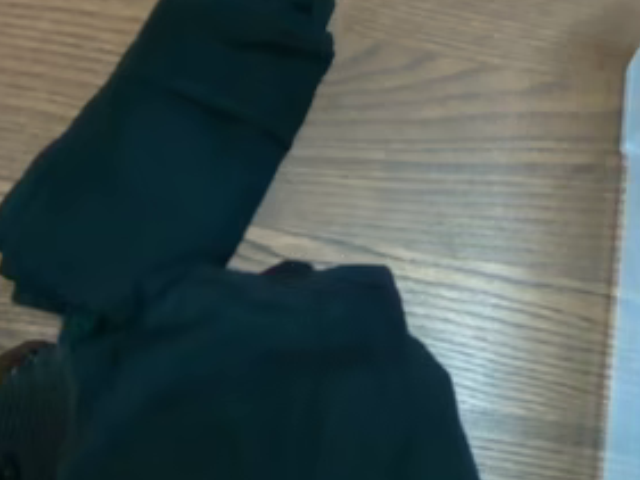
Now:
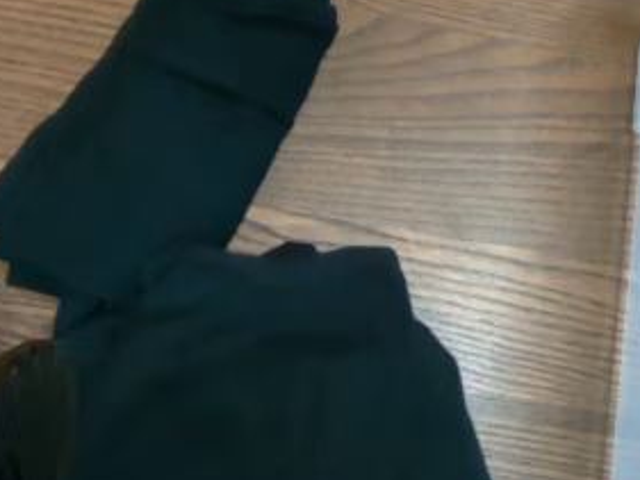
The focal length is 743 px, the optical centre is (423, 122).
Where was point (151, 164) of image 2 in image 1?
[154, 185]
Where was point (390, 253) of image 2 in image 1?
[386, 271]
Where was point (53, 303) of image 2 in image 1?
[56, 321]
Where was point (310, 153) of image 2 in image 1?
[308, 175]
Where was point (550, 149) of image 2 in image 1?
[540, 170]
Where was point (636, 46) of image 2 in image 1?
[623, 70]
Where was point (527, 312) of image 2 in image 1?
[519, 329]
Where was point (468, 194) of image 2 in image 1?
[461, 214]
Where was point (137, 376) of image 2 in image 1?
[140, 390]
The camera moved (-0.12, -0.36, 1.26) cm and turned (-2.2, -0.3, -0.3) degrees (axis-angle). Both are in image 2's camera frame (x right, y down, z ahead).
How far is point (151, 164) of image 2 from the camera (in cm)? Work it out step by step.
Same point in image 1: (154, 185)
Lens distortion: small
Corrected for the turn = (154, 185) rotated by (2.2, 0.3, 0.3) degrees = (159, 155)
Disparity in y = 155 - 164 = -9 px, too small to triangulate
Depth ≈ 32.8 cm
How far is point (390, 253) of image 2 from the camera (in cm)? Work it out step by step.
Same point in image 1: (386, 271)
Lens distortion: small
Corrected for the turn = (386, 271) rotated by (2.2, 0.3, 0.3) degrees = (389, 241)
Disparity in y = 241 - 253 = -12 px
Pixels from centre = 241 - 122 = 119 px
Depth = (focal length · move down - pixels from centre · move ahead) / disparity = (743 · (-0.36) - 119 · 1.26) / (-12) = (-267.48 - 149.94) / (-12) = -417.42 / (-12) = 34.8 cm
